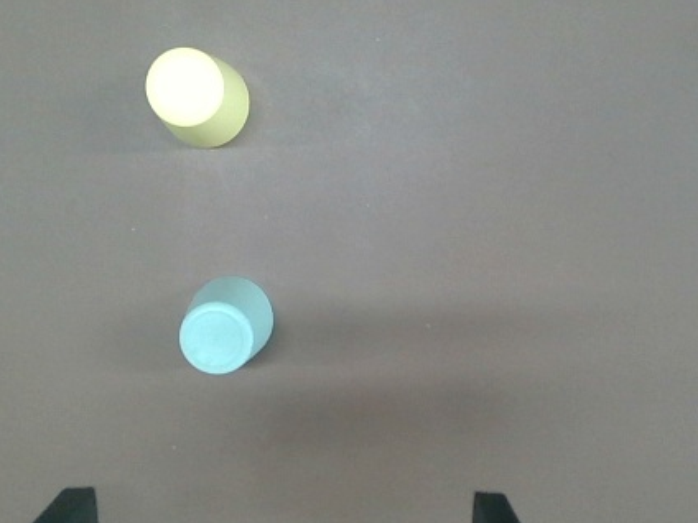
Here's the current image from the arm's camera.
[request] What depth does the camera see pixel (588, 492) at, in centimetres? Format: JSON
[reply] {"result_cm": 58.5}
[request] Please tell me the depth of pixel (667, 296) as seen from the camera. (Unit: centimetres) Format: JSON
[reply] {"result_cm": 56.8}
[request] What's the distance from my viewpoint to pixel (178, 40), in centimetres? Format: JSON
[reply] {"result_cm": 53.6}
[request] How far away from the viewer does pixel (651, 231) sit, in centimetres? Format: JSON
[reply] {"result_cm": 56.1}
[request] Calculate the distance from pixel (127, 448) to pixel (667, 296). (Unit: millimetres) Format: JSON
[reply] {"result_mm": 504}
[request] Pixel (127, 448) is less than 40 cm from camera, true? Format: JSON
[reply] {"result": false}
